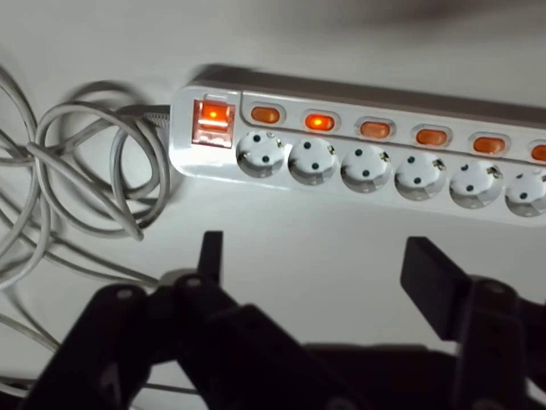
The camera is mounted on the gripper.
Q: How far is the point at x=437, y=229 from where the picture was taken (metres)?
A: 0.397
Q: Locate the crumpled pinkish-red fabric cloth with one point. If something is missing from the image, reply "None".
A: None
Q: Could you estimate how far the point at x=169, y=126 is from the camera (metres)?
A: 0.329
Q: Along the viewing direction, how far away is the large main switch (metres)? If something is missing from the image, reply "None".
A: 0.325
